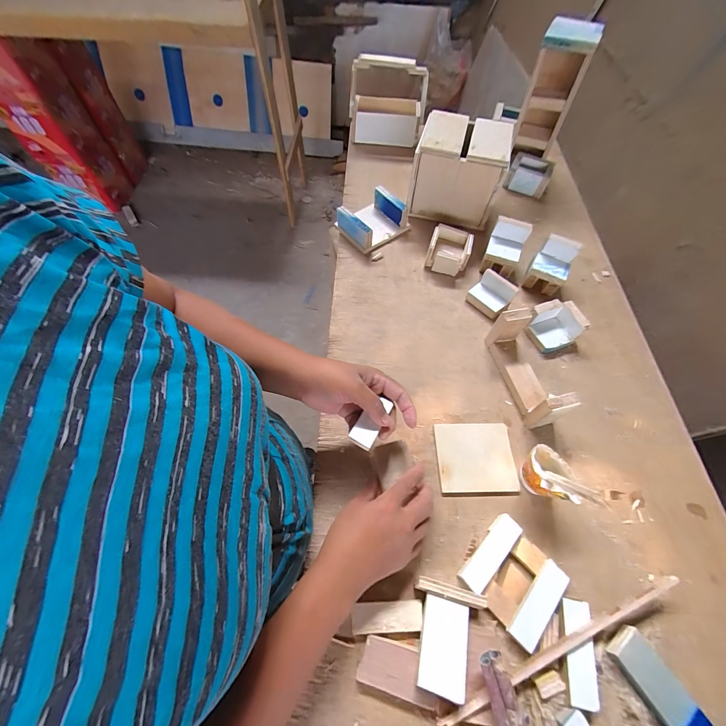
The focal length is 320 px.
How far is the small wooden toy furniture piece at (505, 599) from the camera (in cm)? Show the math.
Opposite edges: (502, 514), (531, 654)
Actual span ≈ 16.3 cm
Span in the image = sqrt((531 - 502)^2 + (654 - 514)^2) = 143 px
Distance from the camera = focal length * actual span / span in the image = 320 * 16.3 / 143 = 36.5 cm
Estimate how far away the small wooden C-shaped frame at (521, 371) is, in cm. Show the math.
Opposite edges: (499, 314), (551, 421)
Actual span ≈ 17.2 cm
Span in the image = sqrt((551 - 499)^2 + (421 - 314)^2) = 119 px
Distance from the camera = focal length * actual span / span in the image = 320 * 17.2 / 119 = 46.3 cm
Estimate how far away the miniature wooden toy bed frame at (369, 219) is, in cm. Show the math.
Opposite edges: (343, 236), (404, 203)
Actual span ≈ 13.5 cm
Span in the image = sqrt((404 - 343)^2 + (236 - 203)^2) = 69 px
Distance from the camera = focal length * actual span / span in the image = 320 * 13.5 / 69 = 62.6 cm
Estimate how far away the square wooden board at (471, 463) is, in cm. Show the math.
Opposite edges: (436, 458), (513, 458)
Actual span ≈ 10.4 cm
Span in the image = 513 - 436 = 77 px
Distance from the camera = focal length * actual span / span in the image = 320 * 10.4 / 77 = 43.2 cm
